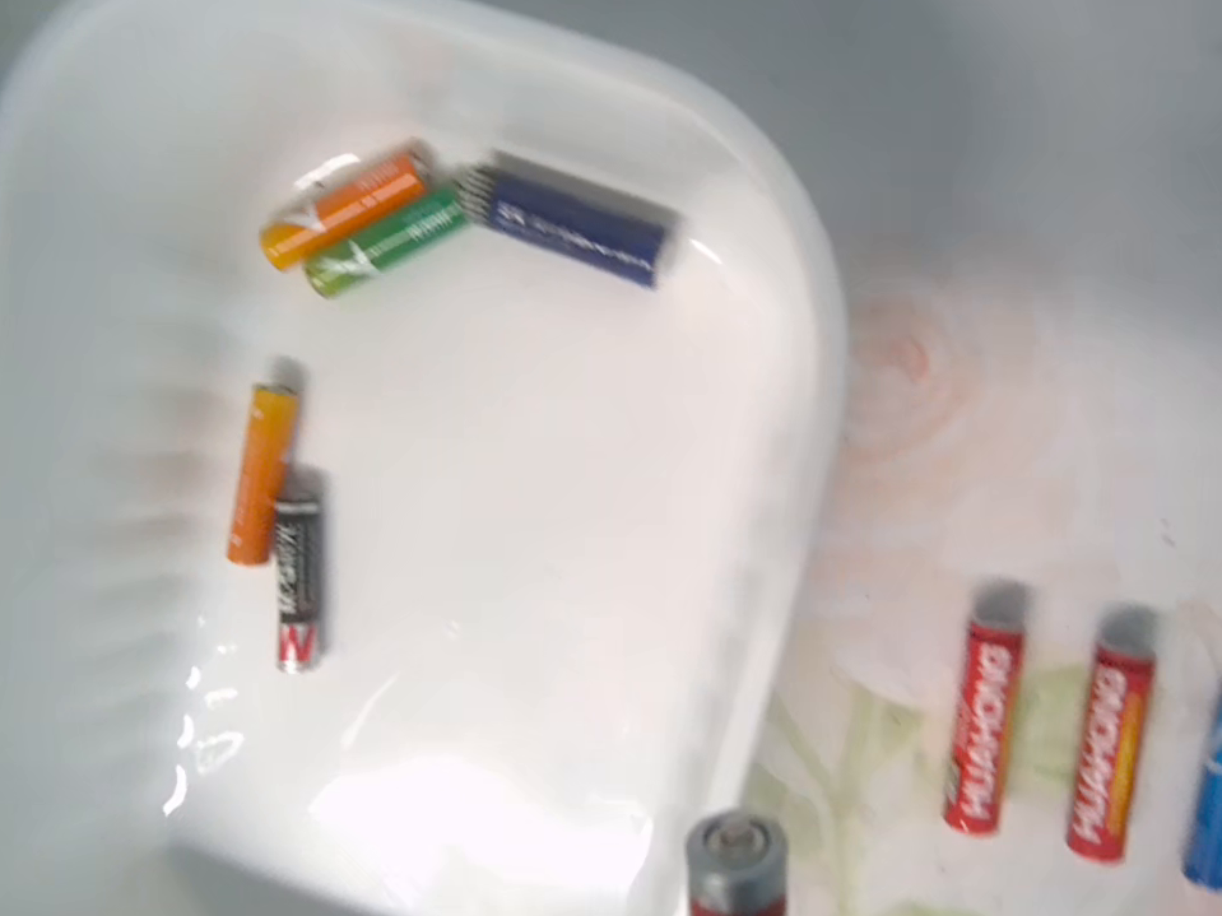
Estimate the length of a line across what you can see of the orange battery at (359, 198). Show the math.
True span ≈ 4.6 cm
Edge pixels: (264, 251), (428, 161)
Span in the image = √((428 - 264)² + (251 - 161)²) = 187 px
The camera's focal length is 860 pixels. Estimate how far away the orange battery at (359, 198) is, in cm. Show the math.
Distance from the camera = focal length × true span / span in the image = 860 × 4.6 / 187 = 21.2 cm
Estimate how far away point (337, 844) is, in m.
0.235
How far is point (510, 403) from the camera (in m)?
0.216
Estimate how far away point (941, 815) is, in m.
0.218
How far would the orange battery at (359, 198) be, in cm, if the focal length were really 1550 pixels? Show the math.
Distance from the camera = focal length × true span / span in the image = 1550 × 4.6 / 187 = 38.1 cm
